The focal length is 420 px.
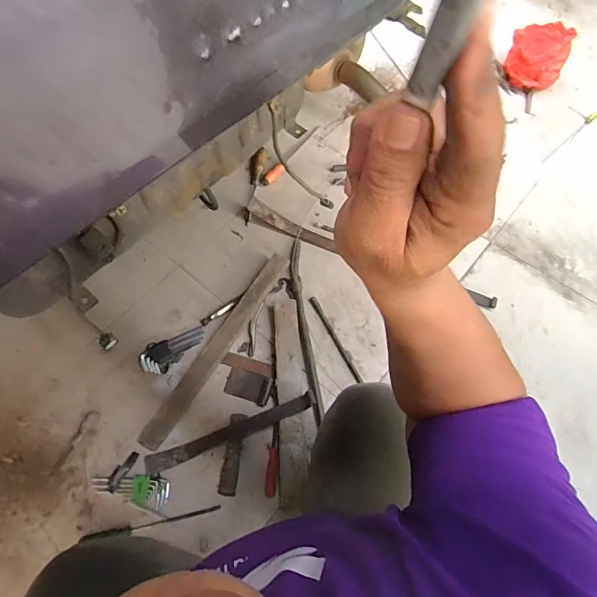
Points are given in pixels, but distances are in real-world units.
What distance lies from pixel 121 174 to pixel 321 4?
13.1 cm

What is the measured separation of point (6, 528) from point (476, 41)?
1.09 metres

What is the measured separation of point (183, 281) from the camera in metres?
1.08

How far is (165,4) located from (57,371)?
1021 mm

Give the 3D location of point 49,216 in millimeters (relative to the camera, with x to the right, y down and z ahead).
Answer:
(-101, -33, 168)

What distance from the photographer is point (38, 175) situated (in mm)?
158

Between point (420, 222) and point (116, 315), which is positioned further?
point (116, 315)

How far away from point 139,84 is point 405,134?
10.9cm

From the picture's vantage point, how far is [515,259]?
3.535 ft

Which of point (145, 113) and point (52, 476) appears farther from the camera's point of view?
point (52, 476)

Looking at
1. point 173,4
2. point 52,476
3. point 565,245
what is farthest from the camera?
point 565,245

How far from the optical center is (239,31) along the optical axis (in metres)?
0.18

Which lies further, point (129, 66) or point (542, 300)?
point (542, 300)

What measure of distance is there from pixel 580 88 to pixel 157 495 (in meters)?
1.67

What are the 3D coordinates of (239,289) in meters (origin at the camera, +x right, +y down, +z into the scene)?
(-0.149, -0.022, 1.054)

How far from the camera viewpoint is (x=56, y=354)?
1.02m

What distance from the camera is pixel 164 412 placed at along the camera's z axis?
92.7cm

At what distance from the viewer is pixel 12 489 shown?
85.9cm

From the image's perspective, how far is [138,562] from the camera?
1.685ft

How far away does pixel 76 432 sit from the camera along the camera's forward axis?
910 mm

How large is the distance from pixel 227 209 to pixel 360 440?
82.3cm

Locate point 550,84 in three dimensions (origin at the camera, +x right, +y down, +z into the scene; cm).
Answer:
(80.1, -67.9, 132.1)

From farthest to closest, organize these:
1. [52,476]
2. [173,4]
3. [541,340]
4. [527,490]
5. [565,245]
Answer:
[565,245] → [541,340] → [52,476] → [527,490] → [173,4]
